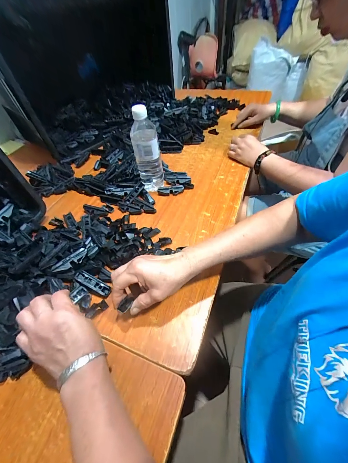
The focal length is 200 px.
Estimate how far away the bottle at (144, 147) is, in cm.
51.0
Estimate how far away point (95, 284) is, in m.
0.385
